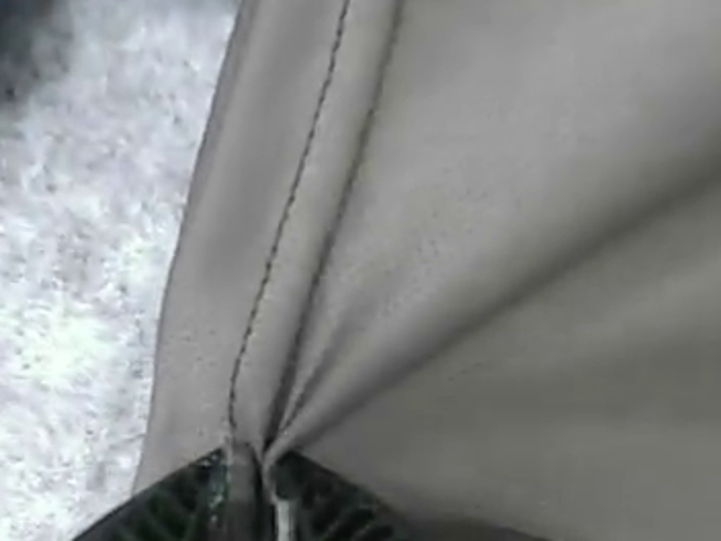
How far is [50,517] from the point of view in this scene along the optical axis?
151mm

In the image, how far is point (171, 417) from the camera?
0.14 m

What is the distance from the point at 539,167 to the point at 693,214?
24 millimetres

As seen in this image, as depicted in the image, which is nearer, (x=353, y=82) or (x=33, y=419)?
(x=353, y=82)

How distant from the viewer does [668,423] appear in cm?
14.4

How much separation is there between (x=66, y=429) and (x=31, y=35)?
0.200ft

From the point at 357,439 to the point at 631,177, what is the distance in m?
0.05

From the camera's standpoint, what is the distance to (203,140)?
5.26 inches

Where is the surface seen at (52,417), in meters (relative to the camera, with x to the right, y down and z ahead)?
(-0.050, 0.024, 0.146)

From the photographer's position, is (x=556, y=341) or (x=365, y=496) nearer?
(x=365, y=496)

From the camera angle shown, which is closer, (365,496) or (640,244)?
(365,496)

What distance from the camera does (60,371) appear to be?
0.474 ft

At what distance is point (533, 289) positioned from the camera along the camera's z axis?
0.14 metres

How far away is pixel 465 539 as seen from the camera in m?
0.15

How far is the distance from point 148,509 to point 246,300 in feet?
0.11

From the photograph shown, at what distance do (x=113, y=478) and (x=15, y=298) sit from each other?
0.111 ft

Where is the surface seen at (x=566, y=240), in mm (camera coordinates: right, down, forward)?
(29, -4, 133)

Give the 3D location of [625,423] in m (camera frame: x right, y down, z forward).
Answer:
(0.040, 0.023, 0.144)

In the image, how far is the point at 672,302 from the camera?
13.9cm

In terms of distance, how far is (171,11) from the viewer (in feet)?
0.43
